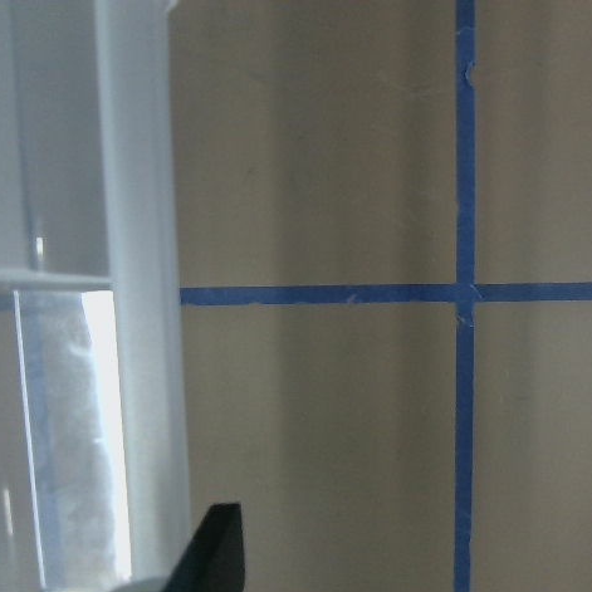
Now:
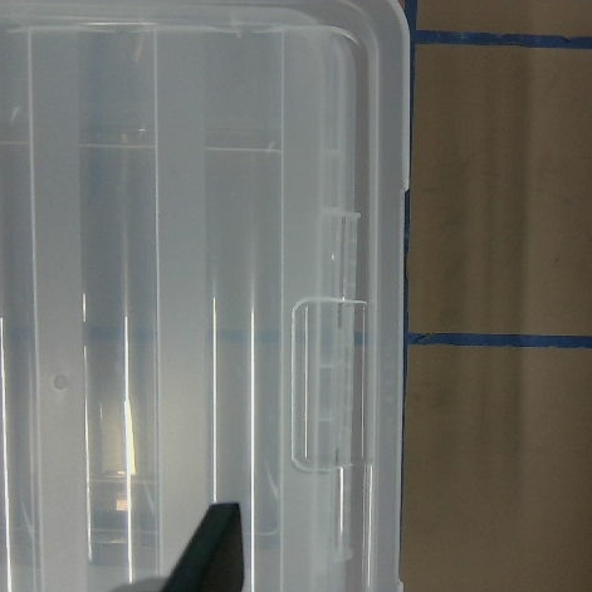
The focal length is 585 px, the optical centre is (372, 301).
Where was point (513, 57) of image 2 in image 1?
out of view
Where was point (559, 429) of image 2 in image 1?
[278, 422]
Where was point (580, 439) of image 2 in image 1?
[309, 435]
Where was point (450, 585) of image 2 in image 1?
out of view
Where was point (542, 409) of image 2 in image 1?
[249, 394]
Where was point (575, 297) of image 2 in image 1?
[284, 227]
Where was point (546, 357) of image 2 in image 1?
[248, 319]
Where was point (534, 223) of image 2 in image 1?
[212, 115]
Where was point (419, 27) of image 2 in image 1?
out of view
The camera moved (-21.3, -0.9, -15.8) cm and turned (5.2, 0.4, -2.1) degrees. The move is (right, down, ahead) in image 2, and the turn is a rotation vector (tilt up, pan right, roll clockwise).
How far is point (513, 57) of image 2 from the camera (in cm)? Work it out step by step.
Same point in image 1: out of view, so can't triangulate
Depth by eye ~ 46.1 cm
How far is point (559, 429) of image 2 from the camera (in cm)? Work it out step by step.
Same point in image 1: (278, 422)
Lens distortion: small
Without the rotation = (278, 422) rotated by (-5.2, -0.4, 2.1) degrees = (266, 475)
Disparity in x = 266 - 559 = -293 px
Pixels from centre = 266 - 372 = -106 px
Depth = (focal length * move right - pixels from centre * move ahead) / disparity = (585 * (-21.3) - (-106) * (-15.8)) / (-293) = (-12460.5 - 1674.8) / (-293) = -14135.3 / (-293) = 48.2 cm
